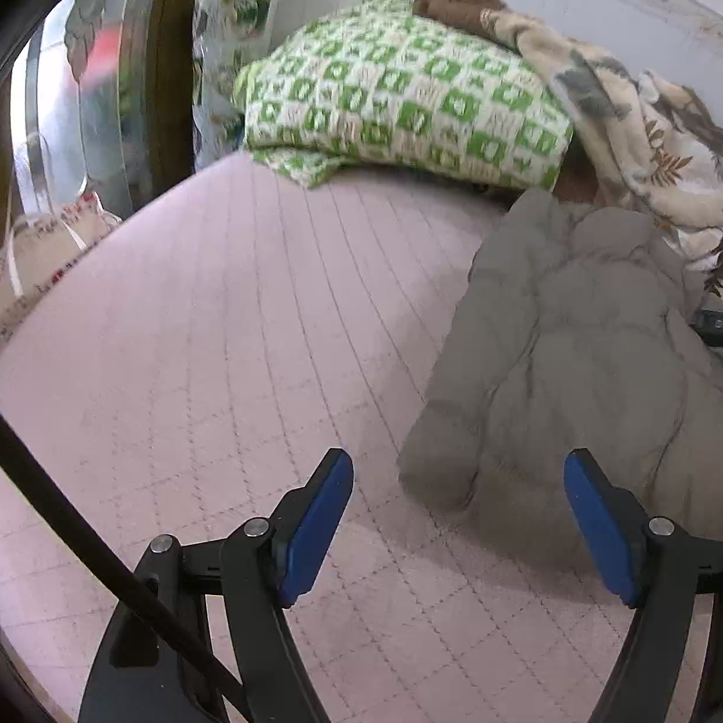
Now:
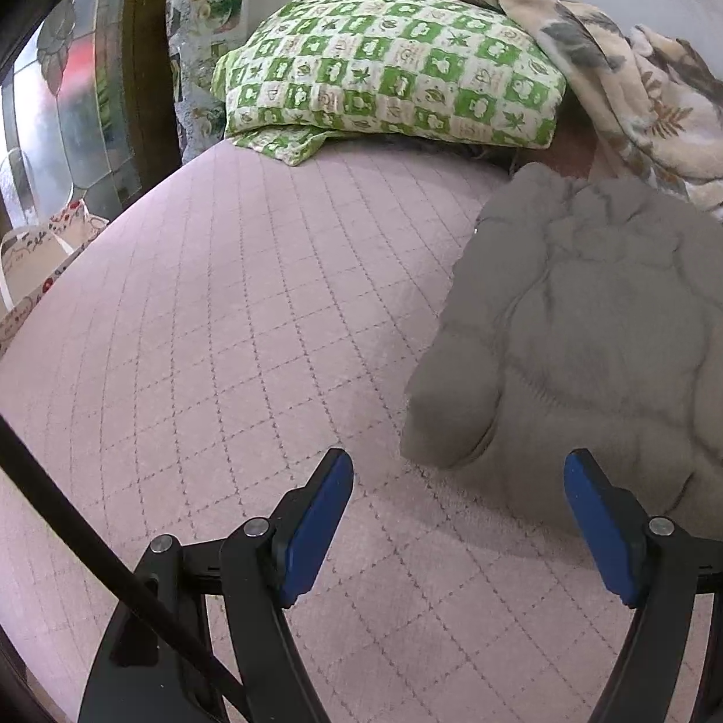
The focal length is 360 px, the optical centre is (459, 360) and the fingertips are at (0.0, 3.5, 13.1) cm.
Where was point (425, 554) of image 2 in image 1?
[420, 565]
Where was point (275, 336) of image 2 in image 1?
[288, 357]
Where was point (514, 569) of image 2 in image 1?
[498, 582]
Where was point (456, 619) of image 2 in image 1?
[445, 624]
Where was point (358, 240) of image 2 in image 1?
[367, 270]
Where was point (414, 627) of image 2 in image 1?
[408, 629]
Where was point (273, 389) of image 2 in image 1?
[286, 408]
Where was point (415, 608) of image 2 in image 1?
[410, 611]
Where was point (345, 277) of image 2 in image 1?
[354, 306]
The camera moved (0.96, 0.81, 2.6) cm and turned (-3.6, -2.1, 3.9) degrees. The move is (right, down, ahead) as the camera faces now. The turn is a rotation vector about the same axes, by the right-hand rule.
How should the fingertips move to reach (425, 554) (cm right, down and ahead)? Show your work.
In image 1: (420, 565)
Lens distortion: significant, but it mostly cancels in the depth
With the camera's turn undone = (420, 565) rotated by (3.6, 2.1, -3.9) degrees = (447, 537)
Disparity in x = 447 − 425 = 22 px
Pixels from centre = 447 − 459 = -12 px
Depth = (focal length × move right − pixels from centre × move ahead) / disparity = (360 × 0.96 − (-12) × 2.6) / 22 = (345.6 − (-31.2)) / 22 = 376.8 / 22 = 17.1 cm
Right of the camera ≈ -1.8 cm
Down from the camera ≈ 10.3 cm
From the fingertips = (right, down, depth) − fingertips = (-1.8, 10.3, 17.1) − (0.0, 3.5, 13.1) = (-1.8, 6.8, 4.0) cm
If I closed now, would that point be between the fingertips? no
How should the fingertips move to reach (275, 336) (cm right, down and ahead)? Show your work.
In image 1: (288, 357)
Lens distortion: too large to triangulate
Estimated depth ≈ 23.4 cm
Right of the camera ≈ -13.2 cm
Down from the camera ≈ -1.7 cm
From the fingertips = (right, down, depth) − fingertips = (-13.2, -1.7, 23.4) − (0.0, 3.5, 13.1) = (-13.2, -5.2, 10.3) cm
If I closed now, would that point be between the fingertips? no
